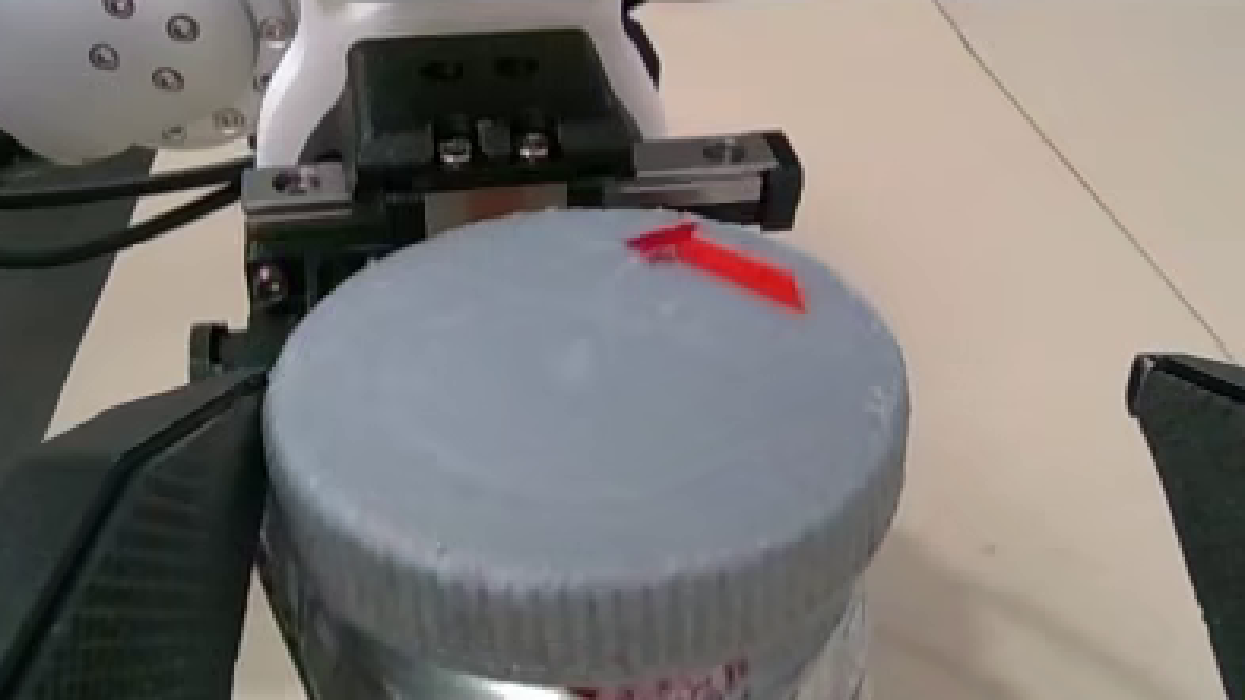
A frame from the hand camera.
the grey lid camera distance (inches) = 3.3
the grey lid measured width (inches) = 1.8
